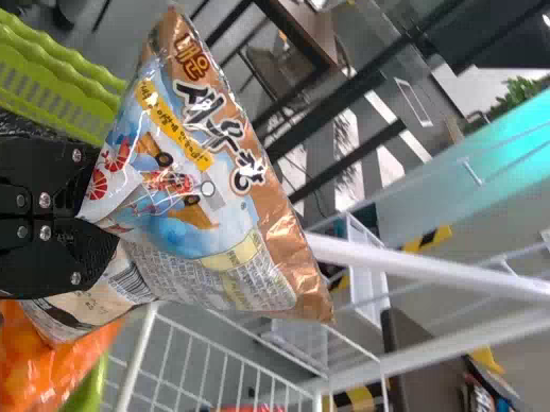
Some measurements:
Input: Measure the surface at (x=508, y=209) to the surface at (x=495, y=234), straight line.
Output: 0.12 meters
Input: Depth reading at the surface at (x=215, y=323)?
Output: 1.73 meters
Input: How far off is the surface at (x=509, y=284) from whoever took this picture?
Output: 0.36 meters
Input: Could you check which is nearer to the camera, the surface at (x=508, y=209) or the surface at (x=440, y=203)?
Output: the surface at (x=508, y=209)
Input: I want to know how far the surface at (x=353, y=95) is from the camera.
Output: 1.97 meters
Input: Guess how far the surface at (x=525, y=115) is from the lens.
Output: 2.01 meters
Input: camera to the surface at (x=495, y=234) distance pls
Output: 1.76 meters
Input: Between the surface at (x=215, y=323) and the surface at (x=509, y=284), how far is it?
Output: 1.50 meters
